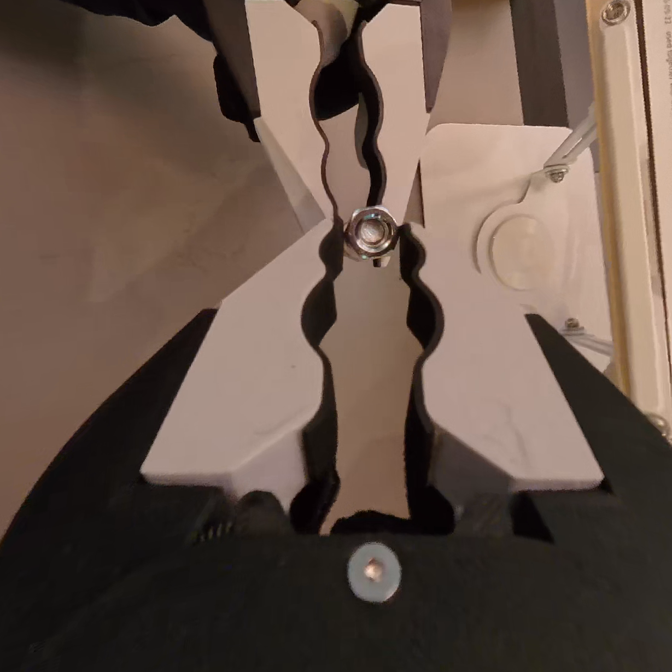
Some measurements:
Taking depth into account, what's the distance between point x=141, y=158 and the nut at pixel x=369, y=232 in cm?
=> 24.7
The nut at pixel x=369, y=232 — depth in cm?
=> 14.3
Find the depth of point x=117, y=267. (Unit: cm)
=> 31.7
